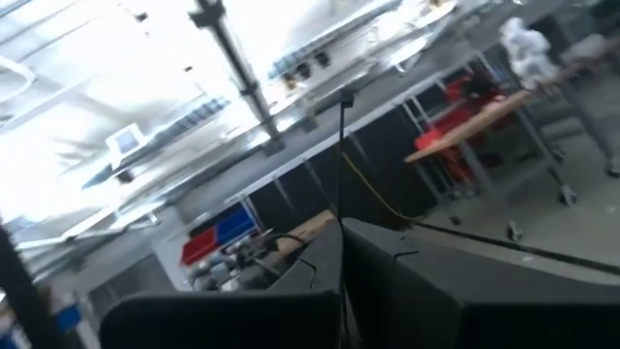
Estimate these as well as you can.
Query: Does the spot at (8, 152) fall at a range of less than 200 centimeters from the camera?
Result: no
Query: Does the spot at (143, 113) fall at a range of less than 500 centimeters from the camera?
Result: yes
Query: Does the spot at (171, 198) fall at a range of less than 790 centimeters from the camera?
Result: yes
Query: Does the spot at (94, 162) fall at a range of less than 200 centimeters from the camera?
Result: no
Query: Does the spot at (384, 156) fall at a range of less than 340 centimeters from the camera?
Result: no
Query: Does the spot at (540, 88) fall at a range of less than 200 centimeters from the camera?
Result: no
